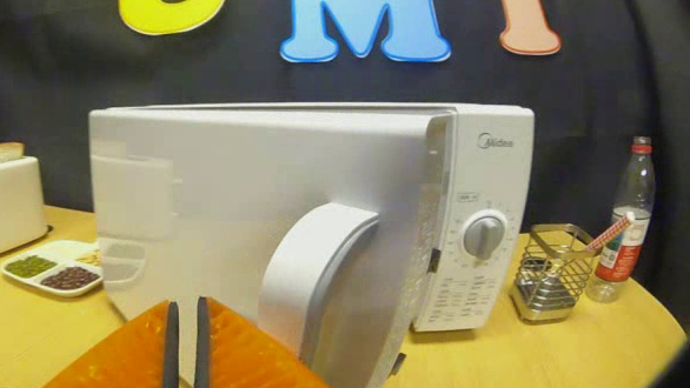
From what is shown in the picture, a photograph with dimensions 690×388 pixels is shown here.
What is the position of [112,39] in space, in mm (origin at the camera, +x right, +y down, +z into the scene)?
(-495, -400, 676)

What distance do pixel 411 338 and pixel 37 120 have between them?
0.94 m

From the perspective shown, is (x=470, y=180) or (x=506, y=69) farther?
(x=506, y=69)

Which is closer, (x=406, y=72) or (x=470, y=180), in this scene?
(x=470, y=180)

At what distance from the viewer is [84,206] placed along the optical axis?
733 mm

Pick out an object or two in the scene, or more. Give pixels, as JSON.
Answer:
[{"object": "microwave door", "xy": [253, 231]}]

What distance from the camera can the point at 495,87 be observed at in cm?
73.5

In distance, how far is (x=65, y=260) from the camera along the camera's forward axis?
430 mm

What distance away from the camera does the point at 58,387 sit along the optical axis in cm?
6.6

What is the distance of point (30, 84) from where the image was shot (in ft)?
2.19

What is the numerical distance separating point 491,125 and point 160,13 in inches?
29.11

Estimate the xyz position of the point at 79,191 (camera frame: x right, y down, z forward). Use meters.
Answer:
(-0.595, 0.005, 0.727)

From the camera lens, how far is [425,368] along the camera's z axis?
12.44 inches

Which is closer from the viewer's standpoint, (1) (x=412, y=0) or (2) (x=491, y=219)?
(2) (x=491, y=219)

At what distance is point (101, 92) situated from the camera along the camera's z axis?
697mm

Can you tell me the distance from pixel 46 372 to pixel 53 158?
713 mm

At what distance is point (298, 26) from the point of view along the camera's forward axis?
69.8cm

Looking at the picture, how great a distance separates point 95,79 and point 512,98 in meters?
0.92
